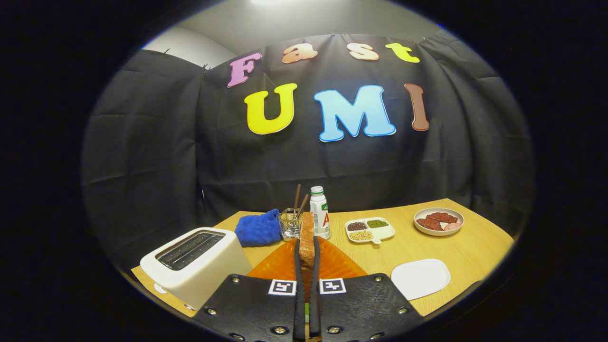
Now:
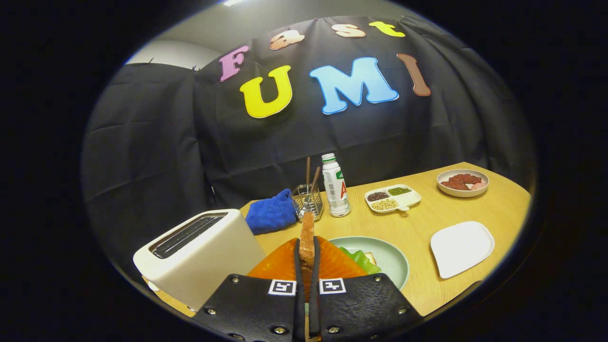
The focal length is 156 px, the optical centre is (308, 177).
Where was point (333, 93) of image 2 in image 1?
[332, 121]
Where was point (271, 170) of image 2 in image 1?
[262, 186]
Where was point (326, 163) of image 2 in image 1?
[314, 195]
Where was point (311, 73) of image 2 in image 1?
[316, 96]
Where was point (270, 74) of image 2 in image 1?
[275, 90]
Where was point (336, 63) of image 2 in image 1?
[342, 88]
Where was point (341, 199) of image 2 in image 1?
[323, 227]
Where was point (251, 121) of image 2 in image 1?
[250, 135]
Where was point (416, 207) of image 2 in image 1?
[389, 240]
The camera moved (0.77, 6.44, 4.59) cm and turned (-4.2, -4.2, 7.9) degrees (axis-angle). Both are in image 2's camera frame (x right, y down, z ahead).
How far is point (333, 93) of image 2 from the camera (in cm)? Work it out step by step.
Match in image 1: (332, 121)
Lens distortion: too large to triangulate
Depth ≈ 59.6 cm
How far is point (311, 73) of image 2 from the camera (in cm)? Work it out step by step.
Match in image 1: (316, 96)
Lens distortion: too large to triangulate
Depth ≈ 59.1 cm
